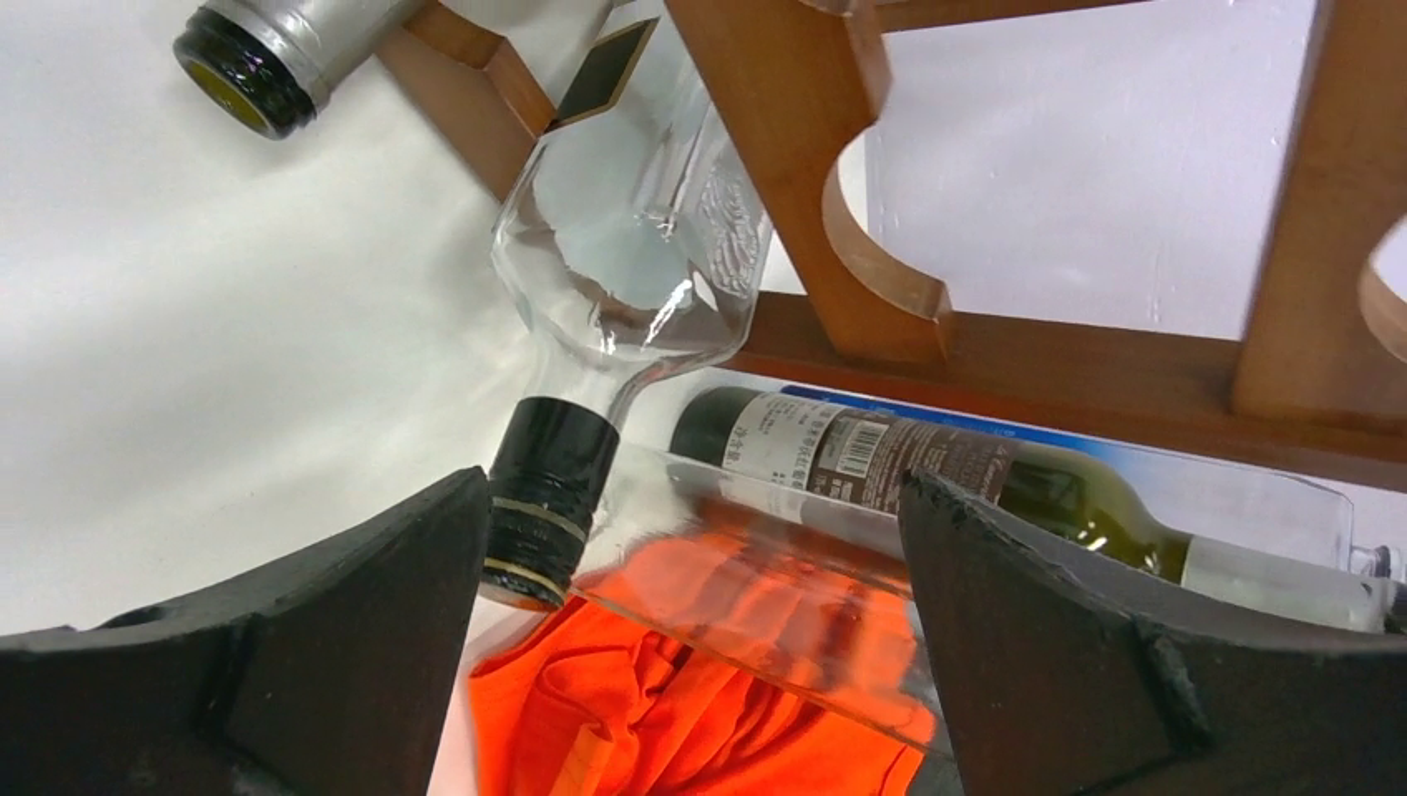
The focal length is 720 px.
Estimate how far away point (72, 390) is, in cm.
17.1
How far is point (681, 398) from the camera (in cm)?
37.0
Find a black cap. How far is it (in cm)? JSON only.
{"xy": [559, 446], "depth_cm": 17.7}
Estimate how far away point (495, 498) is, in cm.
16.9
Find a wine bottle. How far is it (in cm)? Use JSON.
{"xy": [632, 231], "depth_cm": 19.0}
